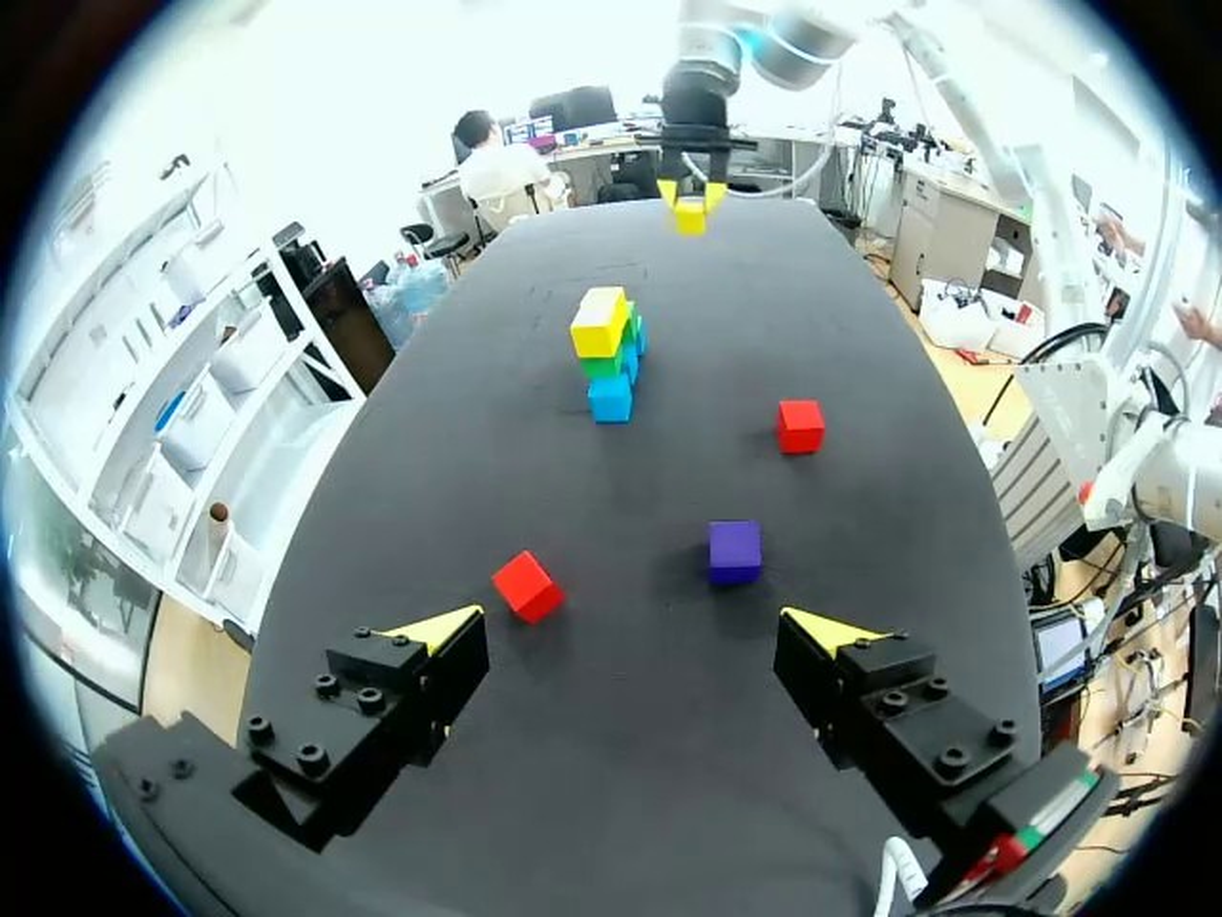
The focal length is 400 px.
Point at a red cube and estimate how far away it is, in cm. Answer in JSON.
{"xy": [524, 583], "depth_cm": 23.7}
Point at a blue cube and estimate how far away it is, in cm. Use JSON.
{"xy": [608, 392], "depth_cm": 32.5}
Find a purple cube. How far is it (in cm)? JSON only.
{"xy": [736, 554], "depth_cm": 22.9}
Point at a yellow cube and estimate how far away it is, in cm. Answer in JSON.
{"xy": [600, 319], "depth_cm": 29.1}
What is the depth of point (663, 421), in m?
0.342
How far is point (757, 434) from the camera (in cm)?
31.9
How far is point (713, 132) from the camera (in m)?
0.314
